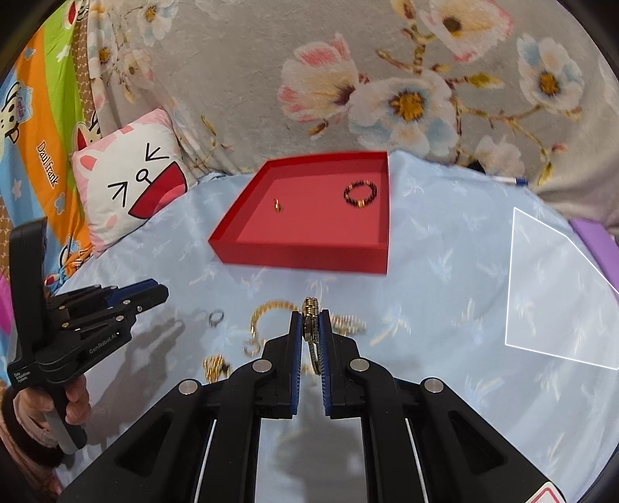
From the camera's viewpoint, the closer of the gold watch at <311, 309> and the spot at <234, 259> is the gold watch at <311, 309>.
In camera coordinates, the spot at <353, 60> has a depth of 31.1 cm.
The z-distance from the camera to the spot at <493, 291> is 22.5 cm.
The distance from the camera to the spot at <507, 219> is 28.2 cm.
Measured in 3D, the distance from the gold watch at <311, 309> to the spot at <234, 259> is 22.4 cm.
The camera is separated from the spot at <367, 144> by 45.9 cm.
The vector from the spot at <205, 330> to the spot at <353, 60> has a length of 48.7 cm.
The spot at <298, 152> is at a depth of 52.8 cm.
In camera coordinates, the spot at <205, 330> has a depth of 25.8 cm.
